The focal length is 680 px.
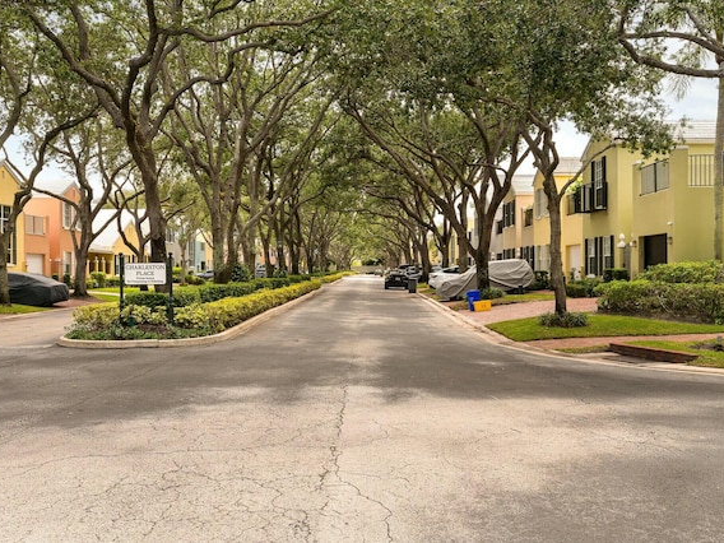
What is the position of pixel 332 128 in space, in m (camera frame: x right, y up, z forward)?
(-1.46, 7.02, 33.39)

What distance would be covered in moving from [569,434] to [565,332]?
951 centimetres

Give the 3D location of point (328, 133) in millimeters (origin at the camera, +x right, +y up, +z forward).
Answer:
(-1668, 6839, 33740)

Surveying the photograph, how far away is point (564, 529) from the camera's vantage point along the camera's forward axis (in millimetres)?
4326

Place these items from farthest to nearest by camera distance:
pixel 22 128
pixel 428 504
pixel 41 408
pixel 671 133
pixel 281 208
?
pixel 281 208
pixel 22 128
pixel 671 133
pixel 41 408
pixel 428 504

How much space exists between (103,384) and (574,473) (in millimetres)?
6912

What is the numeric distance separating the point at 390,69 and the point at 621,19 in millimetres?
6859

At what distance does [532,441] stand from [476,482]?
149 cm

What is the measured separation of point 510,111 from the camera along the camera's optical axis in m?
18.6

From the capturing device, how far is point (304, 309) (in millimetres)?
27466

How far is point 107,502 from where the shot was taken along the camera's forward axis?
4810 millimetres

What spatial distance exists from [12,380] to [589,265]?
2836cm

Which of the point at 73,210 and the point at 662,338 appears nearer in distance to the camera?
the point at 662,338

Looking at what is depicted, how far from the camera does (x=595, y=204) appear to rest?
31.7 meters

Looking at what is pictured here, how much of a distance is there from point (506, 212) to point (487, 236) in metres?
21.4

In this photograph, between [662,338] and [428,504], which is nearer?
[428,504]

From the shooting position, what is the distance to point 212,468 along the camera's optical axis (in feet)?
18.5

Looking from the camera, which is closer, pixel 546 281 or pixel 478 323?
pixel 478 323

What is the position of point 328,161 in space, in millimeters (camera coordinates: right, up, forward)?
(-1785, 5836, 36116)

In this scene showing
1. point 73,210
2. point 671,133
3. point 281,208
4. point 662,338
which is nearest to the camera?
point 662,338

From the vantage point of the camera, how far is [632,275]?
28.4 meters

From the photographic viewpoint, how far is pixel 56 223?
49188 millimetres

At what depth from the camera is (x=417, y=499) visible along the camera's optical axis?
4.89 metres
